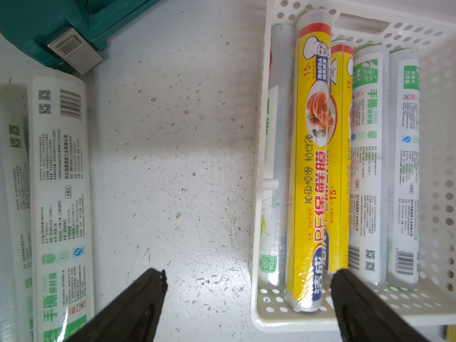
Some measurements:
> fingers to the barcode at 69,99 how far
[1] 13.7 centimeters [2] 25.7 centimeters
2
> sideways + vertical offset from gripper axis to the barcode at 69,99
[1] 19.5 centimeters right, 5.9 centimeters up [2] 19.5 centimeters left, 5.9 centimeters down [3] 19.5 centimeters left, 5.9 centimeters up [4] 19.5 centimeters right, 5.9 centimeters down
3
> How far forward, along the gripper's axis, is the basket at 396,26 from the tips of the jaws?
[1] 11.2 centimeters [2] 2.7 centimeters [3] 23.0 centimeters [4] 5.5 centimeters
3
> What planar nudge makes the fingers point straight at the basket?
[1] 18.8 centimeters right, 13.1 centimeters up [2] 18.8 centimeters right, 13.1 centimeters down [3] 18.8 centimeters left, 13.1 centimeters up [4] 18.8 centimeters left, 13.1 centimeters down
1
